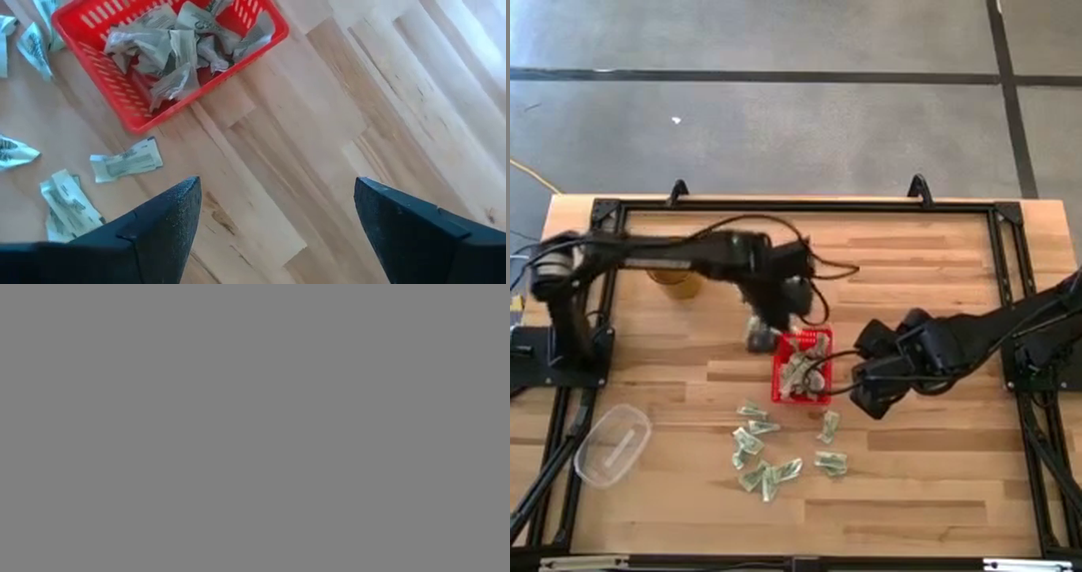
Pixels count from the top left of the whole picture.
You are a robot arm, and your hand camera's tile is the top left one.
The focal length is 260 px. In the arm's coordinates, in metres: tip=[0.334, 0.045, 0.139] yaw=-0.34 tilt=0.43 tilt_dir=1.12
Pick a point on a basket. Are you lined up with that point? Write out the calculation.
Basket: pixel (170, 42)
Where the gripper would land: (259, 170)
Gap right in the image ≈ -0.082 m
Gap up in the image ≈ 0.115 m
Image right, in the arm's axes = (cos(yaw), sin(yaw)) = (cos(-0.34), sin(-0.34)) = (0.943, -0.333)
Image up, in the arm's axes = (-sin(yaw), cos(yaw)) = (0.333, 0.943)
Move = gap right · image right + gap up · image up = -0.082 · (0.943, -0.333) + 0.115 · (0.333, 0.943) = (-0.039, 0.136) m
Goal = tip + move = (0.334, 0.045) + (-0.039, 0.136) = (0.295, 0.181) m
Length of the move = √((-0.039)² + 0.136²) = 0.141 m
Lined up (within 0.02 m)? 0.141 ≥ 0.02, so no
